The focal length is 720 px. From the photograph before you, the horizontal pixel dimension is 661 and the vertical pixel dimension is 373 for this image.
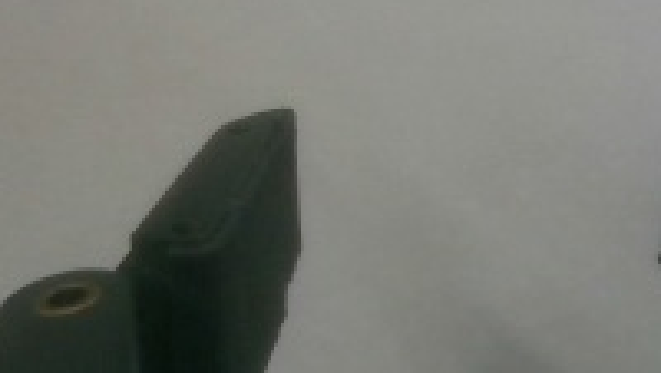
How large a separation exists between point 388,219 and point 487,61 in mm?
57

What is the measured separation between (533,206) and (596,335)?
33mm

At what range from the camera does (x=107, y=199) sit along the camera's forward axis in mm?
182

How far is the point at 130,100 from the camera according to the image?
0.200 m

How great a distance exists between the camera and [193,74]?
202 millimetres

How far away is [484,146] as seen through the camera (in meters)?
0.177

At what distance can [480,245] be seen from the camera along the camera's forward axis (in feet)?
0.532

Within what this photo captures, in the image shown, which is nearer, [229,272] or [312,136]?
[229,272]

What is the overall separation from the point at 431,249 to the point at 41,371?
11.0cm

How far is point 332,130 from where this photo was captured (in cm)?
18.6

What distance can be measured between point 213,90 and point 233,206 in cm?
12.5

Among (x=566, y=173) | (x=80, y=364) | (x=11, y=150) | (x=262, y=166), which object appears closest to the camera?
(x=80, y=364)

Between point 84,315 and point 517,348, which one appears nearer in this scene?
point 84,315

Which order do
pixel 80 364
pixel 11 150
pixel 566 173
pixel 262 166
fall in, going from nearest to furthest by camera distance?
pixel 80 364 → pixel 262 166 → pixel 566 173 → pixel 11 150

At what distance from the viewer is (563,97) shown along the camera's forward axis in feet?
0.600

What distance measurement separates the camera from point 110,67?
8.18 inches

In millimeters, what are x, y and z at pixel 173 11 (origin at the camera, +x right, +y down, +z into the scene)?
(-46, -53, 218)

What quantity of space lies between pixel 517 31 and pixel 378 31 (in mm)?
40

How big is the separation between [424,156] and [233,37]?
0.230 ft

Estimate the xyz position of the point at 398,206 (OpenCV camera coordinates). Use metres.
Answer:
(0.016, 0.004, 0.171)

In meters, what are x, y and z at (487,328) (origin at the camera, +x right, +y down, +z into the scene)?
(0.033, 0.030, 0.151)

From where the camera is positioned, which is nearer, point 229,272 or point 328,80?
point 229,272

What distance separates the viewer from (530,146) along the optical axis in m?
0.175
